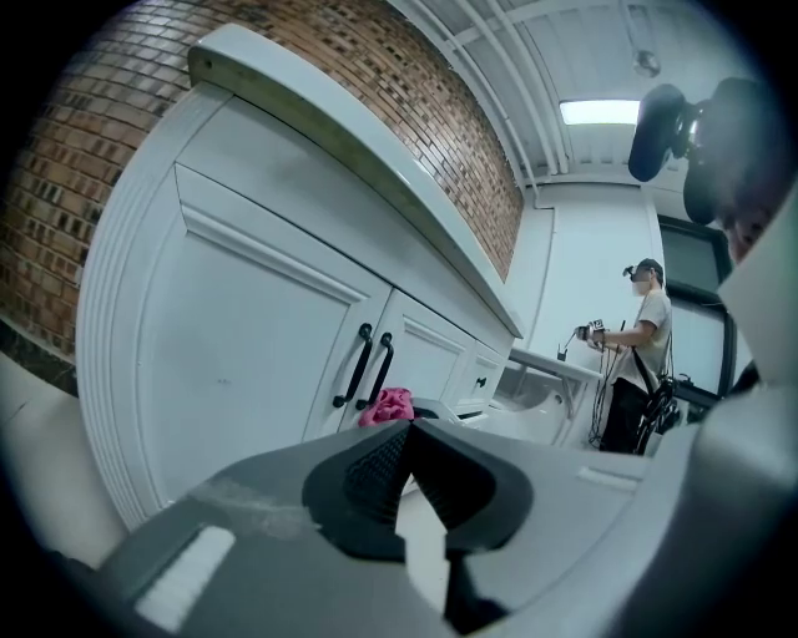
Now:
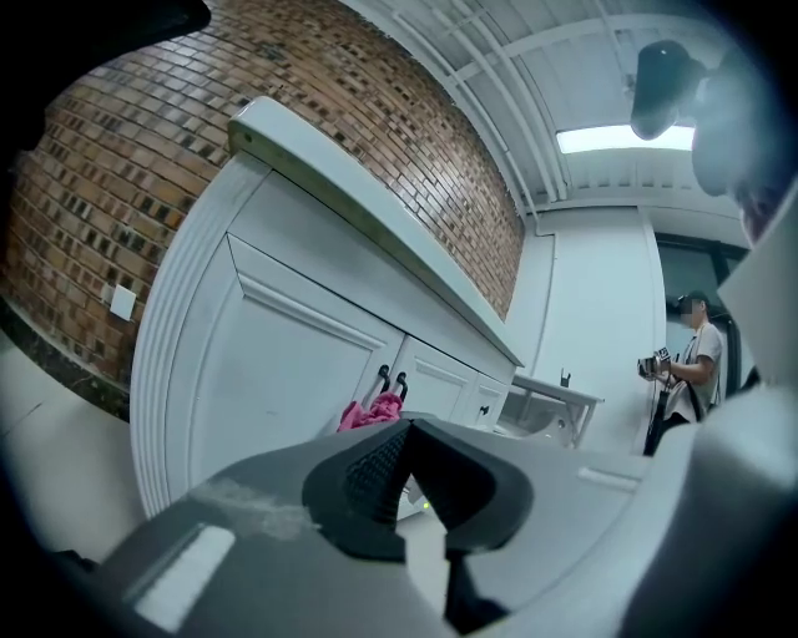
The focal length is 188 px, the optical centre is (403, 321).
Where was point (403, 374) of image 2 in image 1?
[388, 335]
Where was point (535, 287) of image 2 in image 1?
[532, 260]
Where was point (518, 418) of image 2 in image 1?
[512, 392]
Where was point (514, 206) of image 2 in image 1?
[513, 176]
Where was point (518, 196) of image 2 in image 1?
[517, 166]
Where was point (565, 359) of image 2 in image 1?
[562, 334]
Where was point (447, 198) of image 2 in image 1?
[442, 161]
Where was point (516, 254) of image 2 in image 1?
[514, 226]
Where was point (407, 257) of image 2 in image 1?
[392, 190]
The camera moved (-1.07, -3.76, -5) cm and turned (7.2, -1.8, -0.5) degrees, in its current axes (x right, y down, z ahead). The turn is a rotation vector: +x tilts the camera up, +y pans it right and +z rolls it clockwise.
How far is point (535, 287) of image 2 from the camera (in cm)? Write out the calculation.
In image 1: (532, 260)
Lens distortion: too large to triangulate
Depth: about 165.9 cm
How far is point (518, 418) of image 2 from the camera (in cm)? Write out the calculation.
In image 1: (512, 392)
Lens distortion: too large to triangulate
Depth: about 129.8 cm
